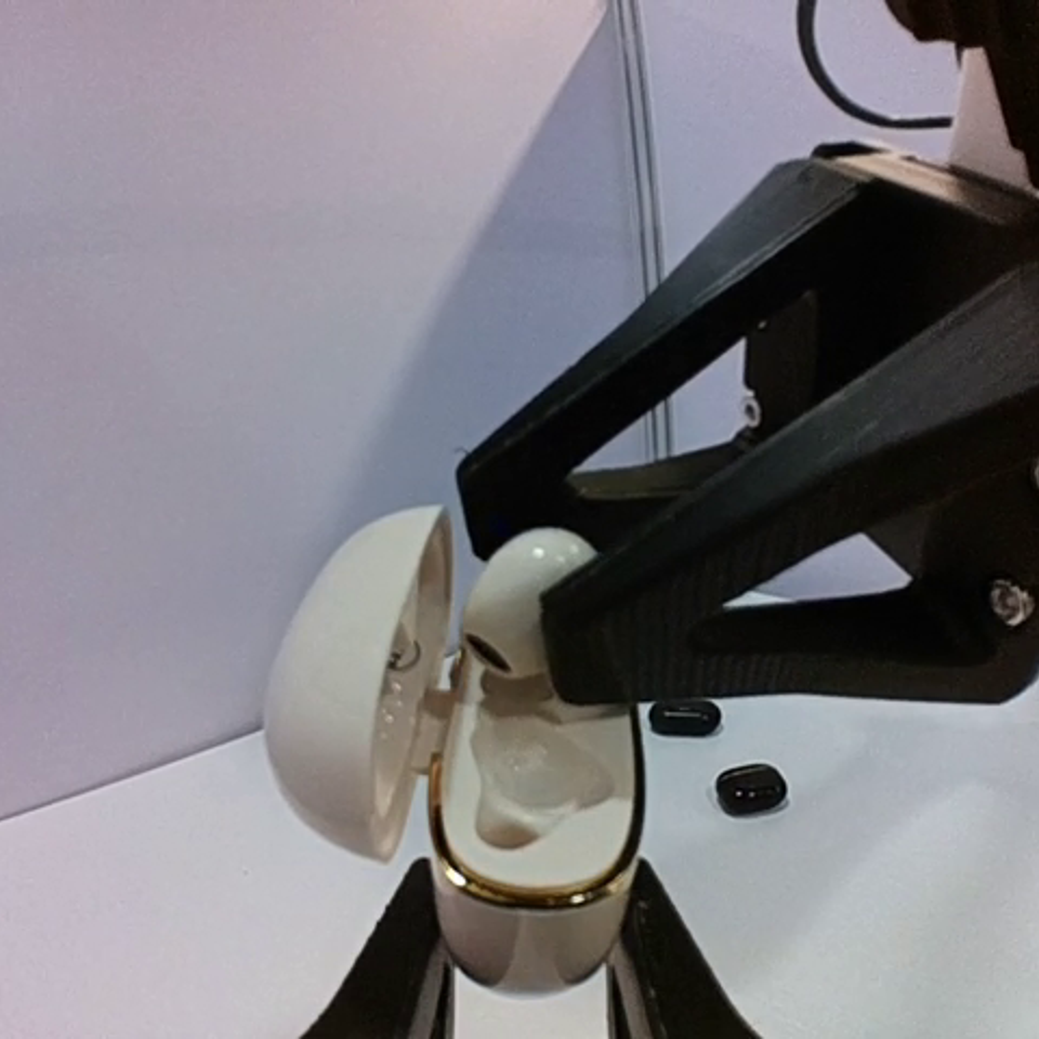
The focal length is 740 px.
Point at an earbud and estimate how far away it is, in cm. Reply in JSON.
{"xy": [501, 628], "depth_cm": 8.6}
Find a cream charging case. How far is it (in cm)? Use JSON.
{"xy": [535, 778], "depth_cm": 7.4}
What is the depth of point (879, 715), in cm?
62.7
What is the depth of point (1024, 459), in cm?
6.8
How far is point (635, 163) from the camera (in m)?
1.013
